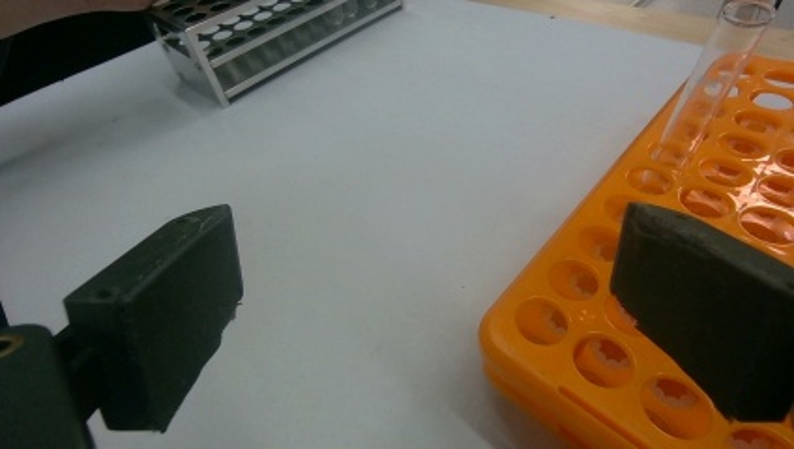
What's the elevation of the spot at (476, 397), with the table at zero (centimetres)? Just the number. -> 0.0
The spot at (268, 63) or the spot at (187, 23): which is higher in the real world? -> spot at (187, 23)
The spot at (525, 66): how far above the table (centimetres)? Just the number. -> 0.0
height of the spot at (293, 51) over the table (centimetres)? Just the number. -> 1.5
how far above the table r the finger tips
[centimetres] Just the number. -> 9.8
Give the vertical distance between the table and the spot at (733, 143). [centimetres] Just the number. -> 4.7
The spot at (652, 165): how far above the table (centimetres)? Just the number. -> 5.0
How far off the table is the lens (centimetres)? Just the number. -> 18.9
